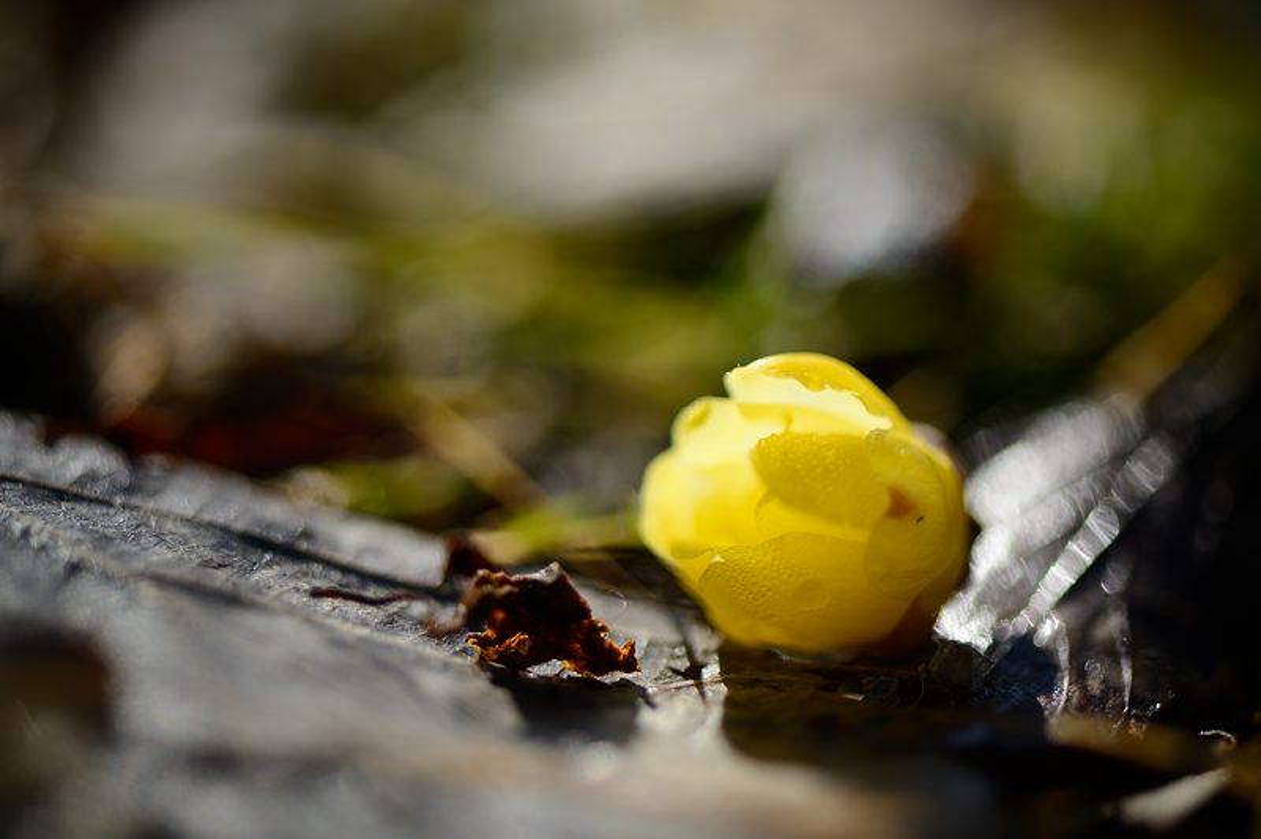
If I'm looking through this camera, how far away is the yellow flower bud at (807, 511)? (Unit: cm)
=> roughly 8.5 cm
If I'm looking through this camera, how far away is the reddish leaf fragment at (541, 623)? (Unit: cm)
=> roughly 8.4 cm
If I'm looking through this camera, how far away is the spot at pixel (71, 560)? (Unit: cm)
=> roughly 7.8 cm
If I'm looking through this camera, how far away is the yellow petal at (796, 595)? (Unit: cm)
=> roughly 8.6 cm
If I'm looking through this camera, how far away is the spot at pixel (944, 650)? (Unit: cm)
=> roughly 8.8 cm
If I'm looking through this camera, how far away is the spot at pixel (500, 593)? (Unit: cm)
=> roughly 8.4 cm
